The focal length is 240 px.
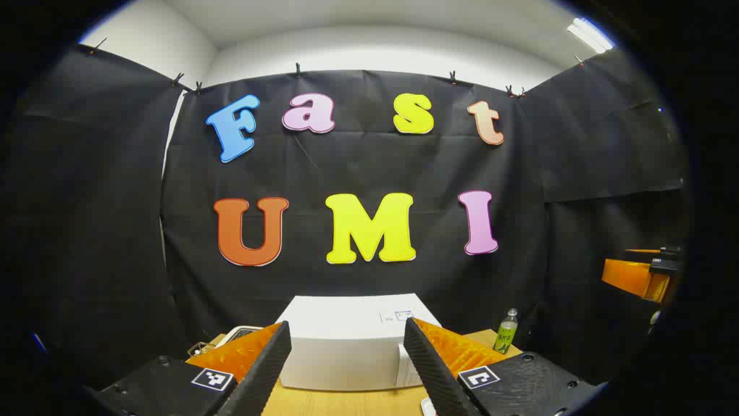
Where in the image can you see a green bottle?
(506, 331)

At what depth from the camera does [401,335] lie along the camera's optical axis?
40.6 centimetres

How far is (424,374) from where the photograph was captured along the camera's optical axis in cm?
8.9

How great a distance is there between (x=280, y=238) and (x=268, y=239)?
0.044 m

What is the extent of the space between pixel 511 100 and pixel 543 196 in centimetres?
62.5

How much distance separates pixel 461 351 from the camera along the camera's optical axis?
0.299ft

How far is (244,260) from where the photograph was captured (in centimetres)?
72.9

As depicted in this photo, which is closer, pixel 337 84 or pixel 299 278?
pixel 299 278

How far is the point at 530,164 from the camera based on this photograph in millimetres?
861

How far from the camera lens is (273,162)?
32.08 inches

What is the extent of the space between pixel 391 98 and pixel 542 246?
101.1 centimetres

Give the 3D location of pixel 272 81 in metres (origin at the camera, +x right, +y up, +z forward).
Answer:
(-0.430, 0.679, 0.853)

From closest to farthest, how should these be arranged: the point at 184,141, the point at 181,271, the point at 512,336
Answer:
the point at 512,336 → the point at 181,271 → the point at 184,141

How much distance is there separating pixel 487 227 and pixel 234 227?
39.00 inches

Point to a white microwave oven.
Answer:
(345,343)

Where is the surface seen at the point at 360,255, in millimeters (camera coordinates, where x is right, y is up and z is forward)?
(-31, -193, 812)

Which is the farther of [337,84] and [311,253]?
[337,84]

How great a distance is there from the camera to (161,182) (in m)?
0.652

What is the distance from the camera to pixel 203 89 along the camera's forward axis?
0.777 meters
